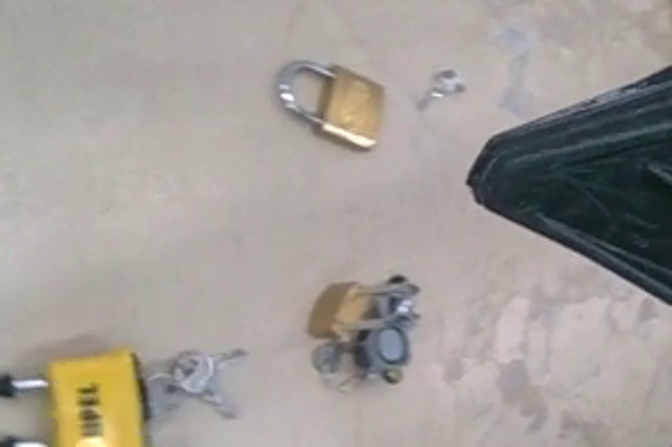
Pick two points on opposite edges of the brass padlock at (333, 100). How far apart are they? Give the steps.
True span ≈ 5.7 cm
Opposite edges: (281, 74), (379, 123)
Span in the image = sqrt((379 - 281)^2 + (123 - 74)^2) = 110 px
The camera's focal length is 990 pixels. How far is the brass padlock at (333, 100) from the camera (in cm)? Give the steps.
Distance from the camera = focal length * true span / span in the image = 990 * 5.7 / 110 = 51.3 cm
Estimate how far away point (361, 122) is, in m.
0.515
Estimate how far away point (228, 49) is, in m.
0.484
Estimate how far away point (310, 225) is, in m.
0.508
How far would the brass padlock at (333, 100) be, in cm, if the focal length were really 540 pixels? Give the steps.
Distance from the camera = focal length * true span / span in the image = 540 * 5.7 / 110 = 28.0 cm
